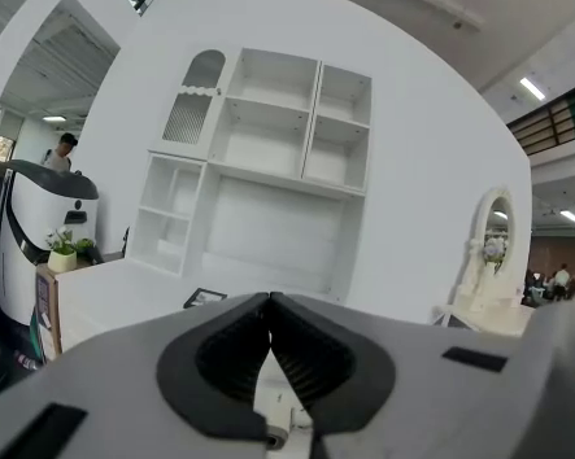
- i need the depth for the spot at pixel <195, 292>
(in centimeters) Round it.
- roughly 65 cm
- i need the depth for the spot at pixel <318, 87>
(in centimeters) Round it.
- roughly 76 cm
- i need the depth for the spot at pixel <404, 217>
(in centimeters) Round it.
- roughly 108 cm
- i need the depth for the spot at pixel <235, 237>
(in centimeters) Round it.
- roughly 105 cm
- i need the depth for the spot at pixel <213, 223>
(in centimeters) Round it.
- roughly 104 cm
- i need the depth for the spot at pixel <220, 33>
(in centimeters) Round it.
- roughly 97 cm
